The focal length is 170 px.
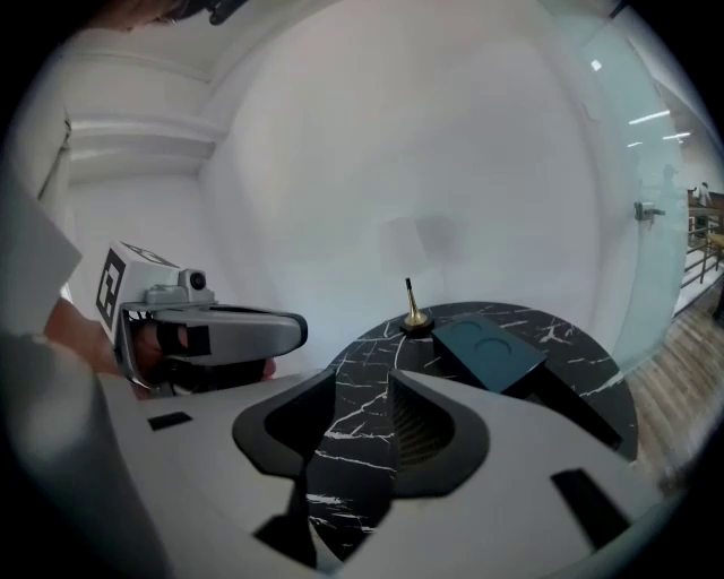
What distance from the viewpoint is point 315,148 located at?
603mm

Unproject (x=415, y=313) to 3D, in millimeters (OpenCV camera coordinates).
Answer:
(186, 93, 586)

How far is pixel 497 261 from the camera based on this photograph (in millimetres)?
547

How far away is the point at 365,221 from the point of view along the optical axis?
66.1 cm

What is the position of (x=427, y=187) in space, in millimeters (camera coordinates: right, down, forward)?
(230, -362, 544)

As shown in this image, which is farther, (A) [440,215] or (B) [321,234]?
(B) [321,234]

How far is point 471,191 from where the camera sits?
49.9cm

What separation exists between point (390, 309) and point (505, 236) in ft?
1.799

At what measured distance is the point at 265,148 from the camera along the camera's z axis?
66.3 centimetres

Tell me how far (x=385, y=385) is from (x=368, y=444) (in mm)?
157

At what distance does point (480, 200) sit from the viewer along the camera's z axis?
49.8cm

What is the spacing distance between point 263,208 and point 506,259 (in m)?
1.158

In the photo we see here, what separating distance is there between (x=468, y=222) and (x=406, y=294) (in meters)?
0.374

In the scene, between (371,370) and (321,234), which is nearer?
(371,370)

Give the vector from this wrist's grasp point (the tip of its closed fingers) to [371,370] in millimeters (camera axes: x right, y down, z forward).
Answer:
(31, 188, 360)

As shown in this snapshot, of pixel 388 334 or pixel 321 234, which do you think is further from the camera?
pixel 321 234

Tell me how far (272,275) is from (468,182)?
3.487ft

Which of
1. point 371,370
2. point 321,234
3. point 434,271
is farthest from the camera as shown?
point 321,234

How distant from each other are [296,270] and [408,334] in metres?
0.640

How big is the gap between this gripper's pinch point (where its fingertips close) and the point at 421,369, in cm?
38.0

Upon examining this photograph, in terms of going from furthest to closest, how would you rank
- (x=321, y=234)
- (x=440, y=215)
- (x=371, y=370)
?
(x=321, y=234), (x=440, y=215), (x=371, y=370)

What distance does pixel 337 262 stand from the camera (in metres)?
0.769

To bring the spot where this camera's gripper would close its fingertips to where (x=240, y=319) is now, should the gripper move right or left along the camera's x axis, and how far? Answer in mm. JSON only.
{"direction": "left", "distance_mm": 79}

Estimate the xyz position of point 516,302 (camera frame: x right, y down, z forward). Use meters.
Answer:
(0.625, 0.062, 0.559)

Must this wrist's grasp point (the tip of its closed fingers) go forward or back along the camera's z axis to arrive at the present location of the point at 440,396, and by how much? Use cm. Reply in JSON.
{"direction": "back", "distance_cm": 3.9}

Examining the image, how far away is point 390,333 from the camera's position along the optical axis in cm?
61.3

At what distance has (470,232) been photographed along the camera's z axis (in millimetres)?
549
